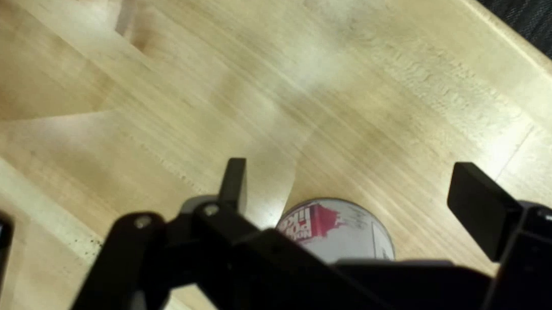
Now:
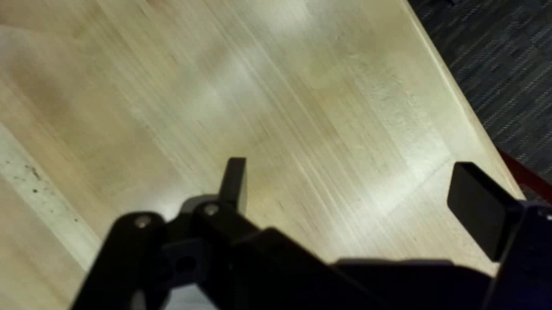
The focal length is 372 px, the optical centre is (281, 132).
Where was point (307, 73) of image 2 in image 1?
[327, 76]
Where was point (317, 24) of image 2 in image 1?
[321, 19]
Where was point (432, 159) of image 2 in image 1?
[510, 132]
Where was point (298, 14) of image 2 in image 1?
[297, 16]
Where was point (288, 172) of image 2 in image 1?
[339, 189]
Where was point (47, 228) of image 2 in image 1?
hidden
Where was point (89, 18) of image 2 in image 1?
[101, 88]
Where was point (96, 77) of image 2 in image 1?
[125, 142]
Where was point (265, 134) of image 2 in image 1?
[302, 154]
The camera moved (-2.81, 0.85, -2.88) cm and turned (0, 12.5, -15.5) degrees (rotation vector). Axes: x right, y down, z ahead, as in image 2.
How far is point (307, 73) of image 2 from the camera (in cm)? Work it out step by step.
In image 1: (327, 76)
Lens distortion: small
Corrected for the turn = (327, 76) rotated by (0, -12.5, 15.5) degrees = (260, 80)
Parallax in x = 260 − 307 = -47 px
Pixels from centre = 260 − 281 = -21 px
Depth = (focal length × move right − pixels from centre × move ahead) ÷ parallax = (372 × (-2.81) − (-21) × (-2.88)) ÷ (-47) = (-1045.32 − 60.48) ÷ (-47) = -1105.8 ÷ (-47) = 23.5 cm
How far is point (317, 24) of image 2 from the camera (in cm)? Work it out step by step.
In image 1: (321, 19)
Lens distortion: small
Corrected for the turn = (321, 19) rotated by (0, -12.5, 15.5) degrees = (269, 24)
Parallax in x = 269 − 317 = -48 px
Pixels from centre = 269 − 281 = -12 px
Depth = (focal length × move right − pixels from centre × move ahead) ÷ parallax = (372 × (-2.81) − (-12) × (-2.88)) ÷ (-48) = (-1045.32 − 34.56) ÷ (-48) = -1079.88 ÷ (-48) = 22.5 cm
